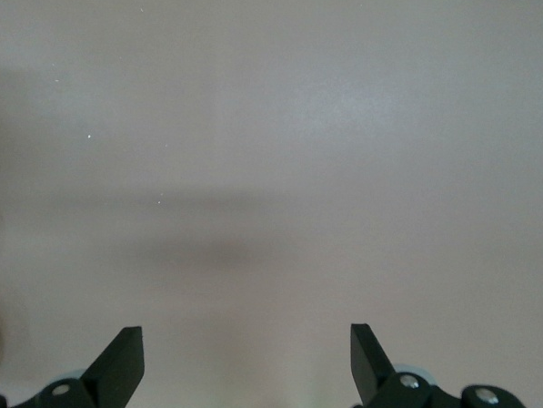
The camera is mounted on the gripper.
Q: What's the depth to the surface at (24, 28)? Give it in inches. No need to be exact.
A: About 22 inches.
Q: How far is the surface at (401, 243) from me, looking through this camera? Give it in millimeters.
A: About 602 millimeters.
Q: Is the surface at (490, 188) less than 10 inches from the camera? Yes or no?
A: No.
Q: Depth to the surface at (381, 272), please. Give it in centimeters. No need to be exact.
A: About 61 centimeters.
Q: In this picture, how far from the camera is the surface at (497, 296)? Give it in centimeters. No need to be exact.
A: About 61 centimeters.
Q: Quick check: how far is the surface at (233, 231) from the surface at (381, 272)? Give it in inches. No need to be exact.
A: About 11 inches.
